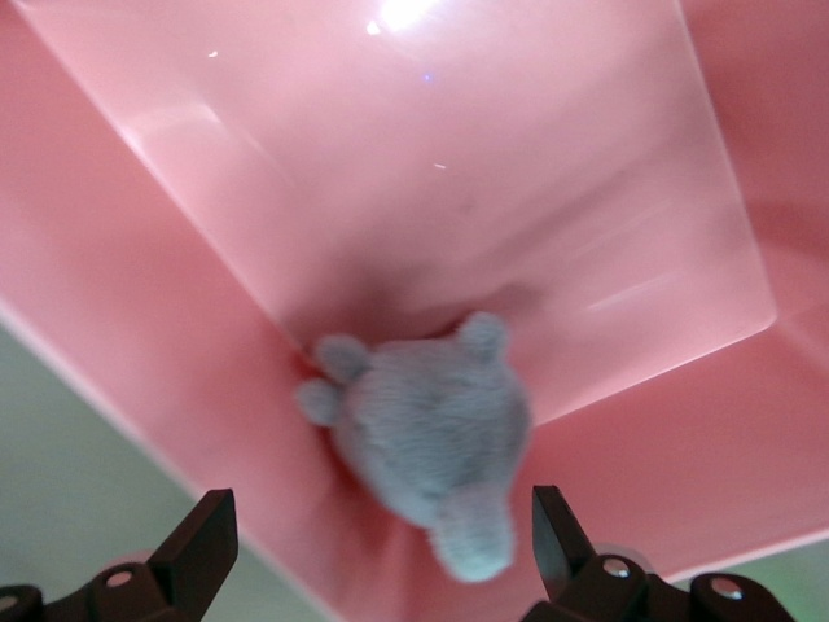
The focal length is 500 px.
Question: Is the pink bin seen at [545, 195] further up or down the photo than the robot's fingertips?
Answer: up

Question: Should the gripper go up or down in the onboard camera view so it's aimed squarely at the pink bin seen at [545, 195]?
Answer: up

